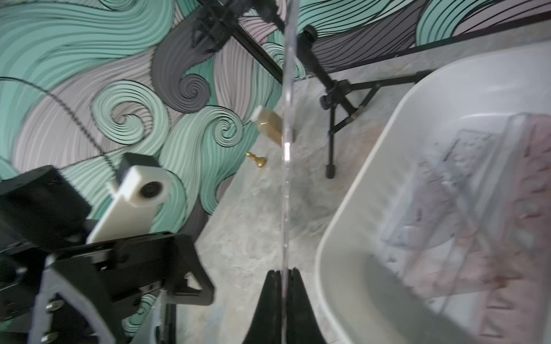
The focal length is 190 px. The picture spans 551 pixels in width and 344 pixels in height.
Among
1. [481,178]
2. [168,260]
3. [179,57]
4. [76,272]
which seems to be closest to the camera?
[76,272]

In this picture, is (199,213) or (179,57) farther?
(199,213)

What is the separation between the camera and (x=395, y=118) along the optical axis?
0.205 metres

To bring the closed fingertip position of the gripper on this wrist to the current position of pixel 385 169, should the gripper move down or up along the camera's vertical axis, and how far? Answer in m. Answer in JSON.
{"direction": "up", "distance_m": 0.051}

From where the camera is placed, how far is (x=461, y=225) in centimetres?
16.9

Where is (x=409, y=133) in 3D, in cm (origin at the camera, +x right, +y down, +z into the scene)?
(14.2, -3.8, 21.3)

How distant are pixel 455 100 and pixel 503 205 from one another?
4.07 inches

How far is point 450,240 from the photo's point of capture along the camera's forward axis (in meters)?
0.170

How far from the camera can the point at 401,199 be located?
214 mm

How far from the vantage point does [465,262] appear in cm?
15.8

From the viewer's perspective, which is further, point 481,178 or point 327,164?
point 327,164

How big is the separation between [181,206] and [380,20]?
27.54 inches

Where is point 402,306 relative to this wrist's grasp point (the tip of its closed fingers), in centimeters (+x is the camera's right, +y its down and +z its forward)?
(11.1, 6.6, 8.1)

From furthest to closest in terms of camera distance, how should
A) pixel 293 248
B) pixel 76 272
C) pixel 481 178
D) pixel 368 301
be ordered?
pixel 293 248
pixel 368 301
pixel 481 178
pixel 76 272

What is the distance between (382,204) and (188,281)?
231 mm

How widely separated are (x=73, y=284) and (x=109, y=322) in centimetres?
3.9

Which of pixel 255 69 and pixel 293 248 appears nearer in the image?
pixel 293 248

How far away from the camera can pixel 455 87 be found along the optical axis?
0.614 ft

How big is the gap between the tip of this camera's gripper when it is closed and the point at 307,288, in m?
0.190

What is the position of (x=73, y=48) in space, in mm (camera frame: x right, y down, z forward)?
(-507, -278, 473)

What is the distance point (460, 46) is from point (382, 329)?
0.325m

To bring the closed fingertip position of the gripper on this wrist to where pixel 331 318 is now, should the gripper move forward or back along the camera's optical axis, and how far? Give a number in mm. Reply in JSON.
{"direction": "forward", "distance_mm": 68}

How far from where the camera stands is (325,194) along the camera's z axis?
0.301 m

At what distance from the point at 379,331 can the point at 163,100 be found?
0.676 meters

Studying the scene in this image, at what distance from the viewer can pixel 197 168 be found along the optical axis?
65.1cm

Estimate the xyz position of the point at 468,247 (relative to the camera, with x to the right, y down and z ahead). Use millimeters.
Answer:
(156, 60, 160)

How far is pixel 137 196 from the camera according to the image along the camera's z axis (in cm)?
18.7
